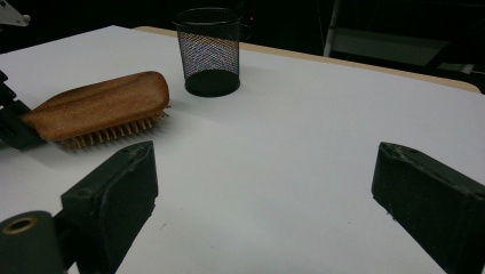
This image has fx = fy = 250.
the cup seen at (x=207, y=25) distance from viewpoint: 28.3 centimeters
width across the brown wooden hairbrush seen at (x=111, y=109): 6.5 centimeters
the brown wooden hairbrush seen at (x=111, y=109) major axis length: 12.9 centimeters
